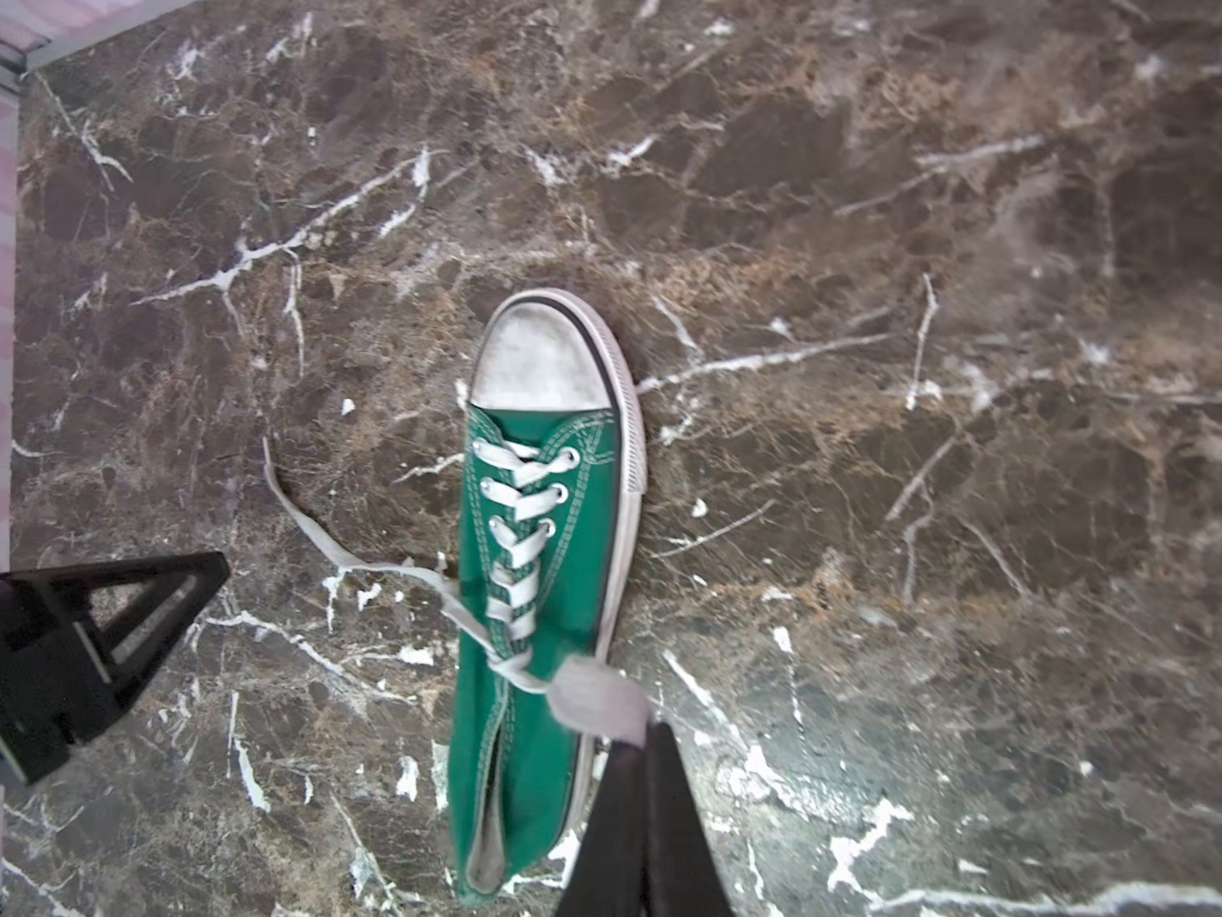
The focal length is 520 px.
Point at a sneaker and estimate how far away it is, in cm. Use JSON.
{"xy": [555, 431], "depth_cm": 23.3}
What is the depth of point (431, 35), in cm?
31.1
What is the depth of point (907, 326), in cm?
22.7
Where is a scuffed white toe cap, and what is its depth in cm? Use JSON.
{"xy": [535, 361], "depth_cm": 23.6}
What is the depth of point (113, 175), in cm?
40.2
